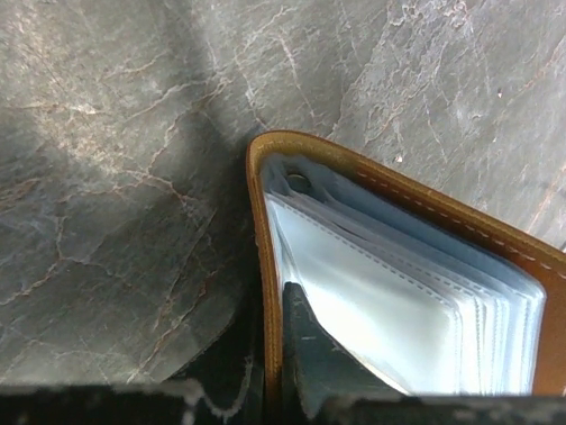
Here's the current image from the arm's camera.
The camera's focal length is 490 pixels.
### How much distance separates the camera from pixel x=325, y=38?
130 mm

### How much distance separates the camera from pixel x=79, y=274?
107 mm

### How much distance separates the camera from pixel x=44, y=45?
85 mm

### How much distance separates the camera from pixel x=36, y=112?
88 mm

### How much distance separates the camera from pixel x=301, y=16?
122 mm

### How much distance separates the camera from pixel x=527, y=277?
124 mm

